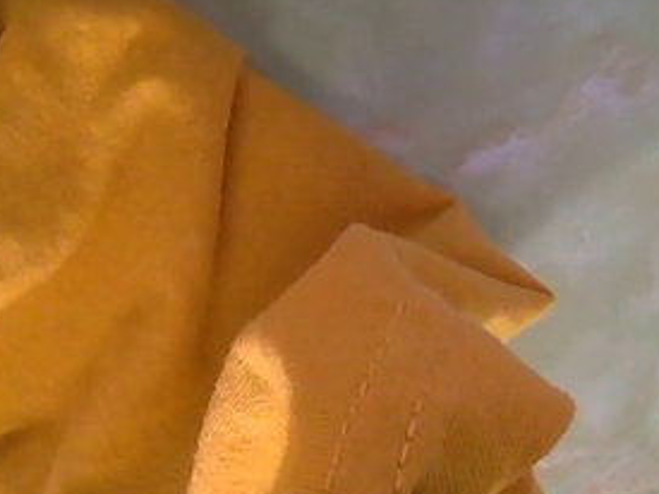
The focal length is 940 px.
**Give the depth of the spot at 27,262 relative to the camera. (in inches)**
Maybe 7.4 in.

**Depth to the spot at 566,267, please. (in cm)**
Depth: 18.5 cm.

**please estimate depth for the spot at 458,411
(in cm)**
Estimated at 9.9 cm.

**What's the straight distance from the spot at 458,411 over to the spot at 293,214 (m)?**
Approximately 0.092 m.

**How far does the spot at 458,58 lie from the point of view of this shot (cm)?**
It's about 18.9 cm away.

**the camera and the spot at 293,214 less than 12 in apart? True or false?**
True

